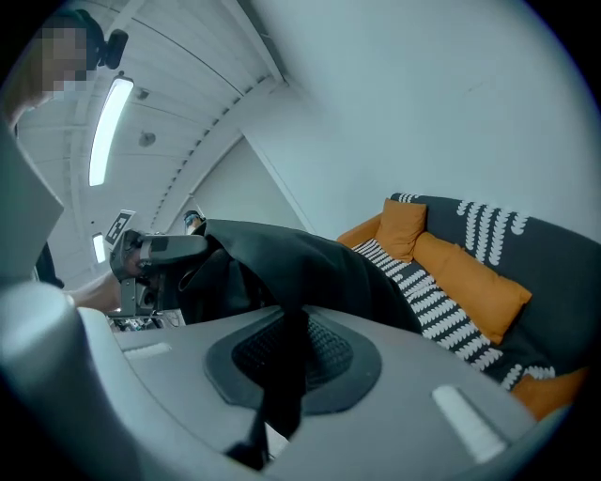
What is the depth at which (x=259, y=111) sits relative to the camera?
5.111ft

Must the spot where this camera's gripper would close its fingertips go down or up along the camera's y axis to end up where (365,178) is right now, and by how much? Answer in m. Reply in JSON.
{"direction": "up", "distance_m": 0.758}

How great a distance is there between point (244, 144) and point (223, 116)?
1.840ft

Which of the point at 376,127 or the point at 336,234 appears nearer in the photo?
the point at 376,127

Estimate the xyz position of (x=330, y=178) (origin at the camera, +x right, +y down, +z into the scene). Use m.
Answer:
(0.408, -0.807, 1.717)

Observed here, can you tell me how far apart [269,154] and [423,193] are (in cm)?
185.7

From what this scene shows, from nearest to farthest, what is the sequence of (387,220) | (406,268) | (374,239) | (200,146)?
1. (406,268)
2. (387,220)
3. (374,239)
4. (200,146)

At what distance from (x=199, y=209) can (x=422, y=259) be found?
3.41 meters

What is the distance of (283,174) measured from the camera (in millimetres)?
1855

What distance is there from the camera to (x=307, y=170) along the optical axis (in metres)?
1.75

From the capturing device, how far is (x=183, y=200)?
2418 millimetres

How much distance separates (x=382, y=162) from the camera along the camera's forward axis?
2.998 ft

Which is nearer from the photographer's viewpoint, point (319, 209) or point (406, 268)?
point (406, 268)

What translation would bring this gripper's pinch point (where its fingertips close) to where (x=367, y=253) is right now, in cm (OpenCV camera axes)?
(55.6, 4.6, 95.2)

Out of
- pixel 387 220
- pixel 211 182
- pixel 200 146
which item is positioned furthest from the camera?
pixel 211 182

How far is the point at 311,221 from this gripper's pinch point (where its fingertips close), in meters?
1.95

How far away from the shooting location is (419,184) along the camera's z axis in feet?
2.11

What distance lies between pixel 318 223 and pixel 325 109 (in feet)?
4.64

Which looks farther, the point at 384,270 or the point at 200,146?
the point at 200,146

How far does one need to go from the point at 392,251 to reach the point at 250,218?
217.2cm

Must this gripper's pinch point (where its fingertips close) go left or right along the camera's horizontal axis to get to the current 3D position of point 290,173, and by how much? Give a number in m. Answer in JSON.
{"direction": "left", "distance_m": 0.098}

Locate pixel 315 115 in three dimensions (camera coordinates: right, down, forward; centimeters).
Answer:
(21.2, -159.9, 145.4)

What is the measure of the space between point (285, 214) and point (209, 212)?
62.88 inches

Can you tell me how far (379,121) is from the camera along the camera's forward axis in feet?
2.04

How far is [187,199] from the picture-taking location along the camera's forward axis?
8.114 ft

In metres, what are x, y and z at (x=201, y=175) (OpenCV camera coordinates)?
(-1.745, -1.182, 2.138)

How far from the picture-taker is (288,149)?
1707 millimetres
